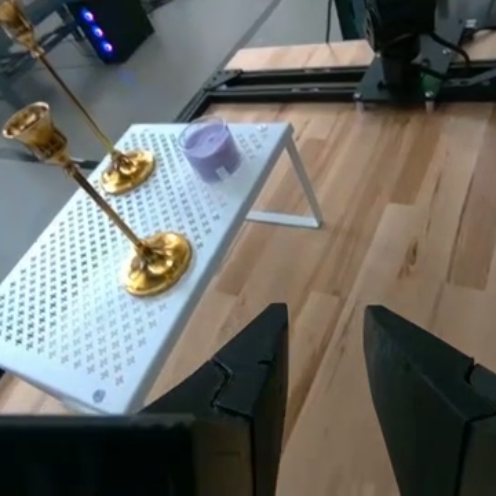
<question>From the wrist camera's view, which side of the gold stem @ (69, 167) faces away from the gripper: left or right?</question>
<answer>left</answer>
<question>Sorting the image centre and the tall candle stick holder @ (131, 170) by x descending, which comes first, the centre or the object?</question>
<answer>the centre</answer>
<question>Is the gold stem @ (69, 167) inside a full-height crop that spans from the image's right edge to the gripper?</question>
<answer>no</answer>
